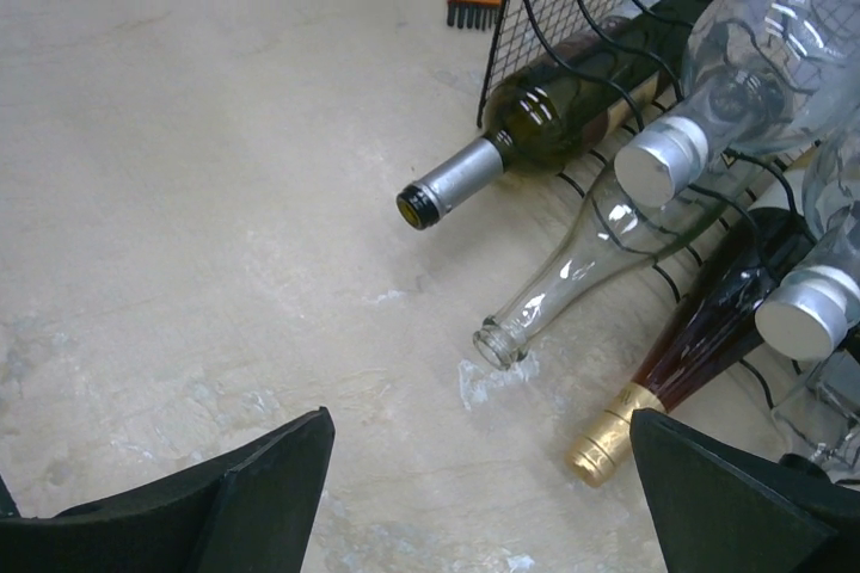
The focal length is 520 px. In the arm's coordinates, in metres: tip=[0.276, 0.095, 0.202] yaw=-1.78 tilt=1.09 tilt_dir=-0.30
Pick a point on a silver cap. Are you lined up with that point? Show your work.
Silver cap: pixel (661, 160)
Where the gripper would land if it went straight down: (428, 454)
Offset right in the picture ≈ 0.083 m
Offset up in the picture ≈ 0.112 m
Picture right, in the arm's axes = (cos(yaw), sin(yaw)) = (cos(-1.78), sin(-1.78)) = (-0.208, -0.978)
Picture up, in the arm's axes = (-sin(yaw), cos(yaw)) = (0.978, -0.208)
Move = offset right · picture right + offset up · picture up = 0.083 · (-0.208, -0.978) + 0.112 · (0.978, -0.208) = (0.092, -0.104) m
New position = tip + move = (0.276, 0.095) + (0.092, -0.104) = (0.368, -0.009) m
Distance to move = √(0.092² + (-0.104)²) = 0.139 m
Lined up (within 0.02 m)? 0.139 ≥ 0.02, so no
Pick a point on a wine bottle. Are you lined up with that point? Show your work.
Wine bottle: pixel (710, 337)
Where the gripper would land if it went straight down: (428, 454)
Offset right in the picture ≈ 0.169 m
Offset up in the picture ≈ 0.067 m
Picture right, in the arm's axes = (cos(yaw), sin(yaw)) = (cos(-1.78), sin(-1.78)) = (-0.208, -0.978)
Picture up, in the arm's axes = (-sin(yaw), cos(yaw)) = (0.978, -0.208)
Move = offset right · picture right + offset up · picture up = 0.169 · (-0.208, -0.978) + 0.067 · (0.978, -0.208) = (0.030, -0.179) m
New position = tip + move = (0.276, 0.095) + (0.030, -0.179) = (0.306, -0.084) m
Distance to move = √(0.030² + (-0.179)²) = 0.181 m
Lined up (within 0.02 m)? 0.181 ≥ 0.02, so no
